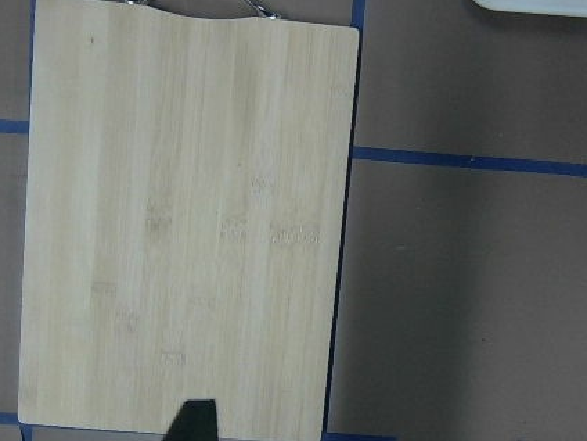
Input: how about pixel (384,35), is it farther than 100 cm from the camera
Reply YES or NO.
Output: NO
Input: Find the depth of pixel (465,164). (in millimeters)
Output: about 502 mm
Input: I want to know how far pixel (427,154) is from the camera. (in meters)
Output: about 0.503 m
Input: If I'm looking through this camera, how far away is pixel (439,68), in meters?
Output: about 0.492 m
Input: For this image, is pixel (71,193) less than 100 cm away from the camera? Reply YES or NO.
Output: YES
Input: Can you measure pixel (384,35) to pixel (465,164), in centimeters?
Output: about 12.0 cm
